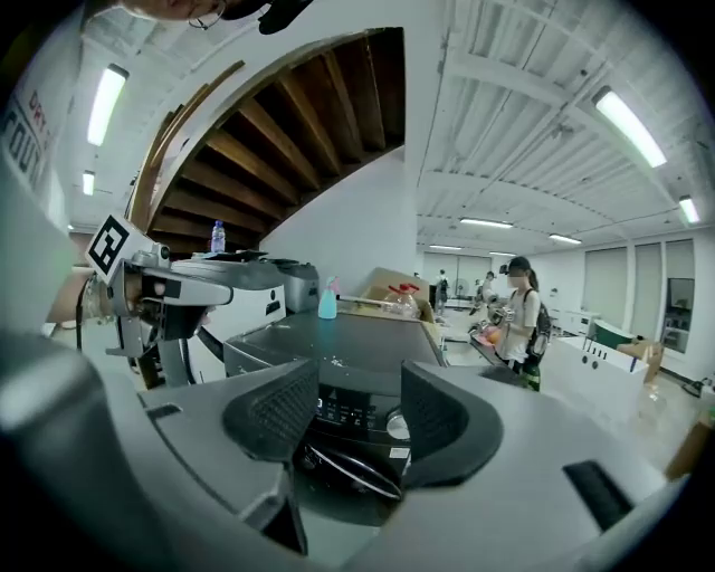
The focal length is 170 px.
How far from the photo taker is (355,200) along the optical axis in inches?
68.74

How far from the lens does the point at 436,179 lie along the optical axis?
2152mm

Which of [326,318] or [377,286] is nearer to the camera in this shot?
[326,318]

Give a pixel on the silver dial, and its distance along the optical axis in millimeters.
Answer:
(394, 425), 256 millimeters

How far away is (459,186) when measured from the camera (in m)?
2.124

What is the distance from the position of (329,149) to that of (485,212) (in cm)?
353.2

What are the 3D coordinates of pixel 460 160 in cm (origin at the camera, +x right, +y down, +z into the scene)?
(133.6, -157.2, 172.7)

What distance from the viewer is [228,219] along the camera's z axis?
135.4 cm

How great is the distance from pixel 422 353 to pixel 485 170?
106.96 inches

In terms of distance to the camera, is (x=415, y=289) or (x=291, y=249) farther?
(x=291, y=249)

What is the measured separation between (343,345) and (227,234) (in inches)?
76.13

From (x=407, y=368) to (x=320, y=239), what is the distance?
73.38 inches

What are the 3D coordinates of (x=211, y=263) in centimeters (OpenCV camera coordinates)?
(-63.6, -7.9, 60.2)

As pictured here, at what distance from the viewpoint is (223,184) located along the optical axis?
1.026 meters

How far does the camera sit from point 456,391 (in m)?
0.057

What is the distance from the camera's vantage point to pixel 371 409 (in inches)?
10.96

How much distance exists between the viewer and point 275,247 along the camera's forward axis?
189.1 cm

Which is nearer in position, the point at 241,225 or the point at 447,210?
the point at 241,225
